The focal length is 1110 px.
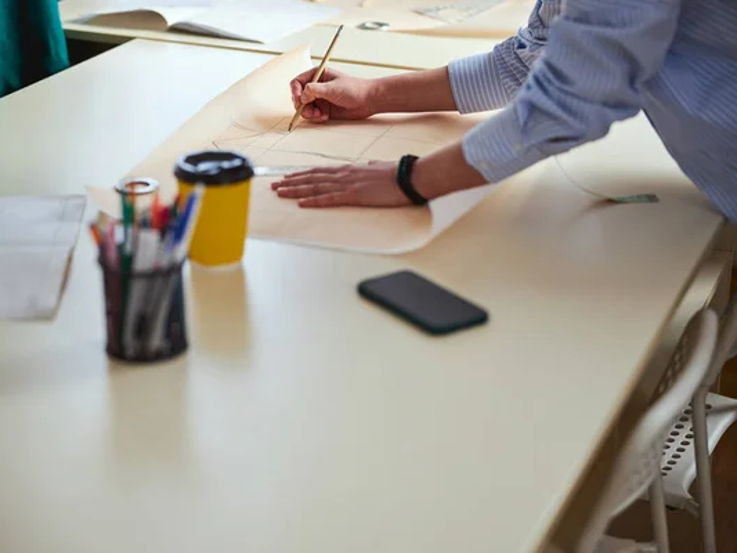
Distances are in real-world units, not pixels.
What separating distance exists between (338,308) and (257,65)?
92 cm

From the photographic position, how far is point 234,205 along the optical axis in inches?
43.9

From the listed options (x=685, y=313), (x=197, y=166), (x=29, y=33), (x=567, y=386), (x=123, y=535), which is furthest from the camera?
(x=29, y=33)

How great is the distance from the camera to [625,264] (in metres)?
1.18

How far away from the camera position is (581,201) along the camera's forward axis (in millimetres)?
1340

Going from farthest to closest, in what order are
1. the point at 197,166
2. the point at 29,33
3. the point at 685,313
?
the point at 29,33 > the point at 685,313 > the point at 197,166

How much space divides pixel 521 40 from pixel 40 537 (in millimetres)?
1036

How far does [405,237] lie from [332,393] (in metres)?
0.33

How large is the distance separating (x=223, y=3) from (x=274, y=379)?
4.82ft

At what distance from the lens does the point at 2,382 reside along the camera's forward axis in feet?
3.10

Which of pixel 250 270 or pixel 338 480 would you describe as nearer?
pixel 338 480

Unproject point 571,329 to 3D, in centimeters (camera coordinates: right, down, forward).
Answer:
(19, 5, 105)

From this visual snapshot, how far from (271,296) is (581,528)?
41 centimetres

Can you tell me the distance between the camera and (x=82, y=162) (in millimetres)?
1446

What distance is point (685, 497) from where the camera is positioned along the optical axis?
144cm

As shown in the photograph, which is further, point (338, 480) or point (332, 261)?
point (332, 261)

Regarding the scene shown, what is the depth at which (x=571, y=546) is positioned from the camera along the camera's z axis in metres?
1.14

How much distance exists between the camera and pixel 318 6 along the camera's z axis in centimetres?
231

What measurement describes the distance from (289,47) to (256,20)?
200 mm

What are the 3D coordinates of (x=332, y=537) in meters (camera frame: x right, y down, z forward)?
(-0.02, 0.18, 0.77)

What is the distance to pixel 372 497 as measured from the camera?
81 centimetres

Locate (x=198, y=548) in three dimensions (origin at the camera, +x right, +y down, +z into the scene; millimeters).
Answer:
(-115, 184, 753)

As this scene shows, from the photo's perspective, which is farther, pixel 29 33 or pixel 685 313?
pixel 29 33
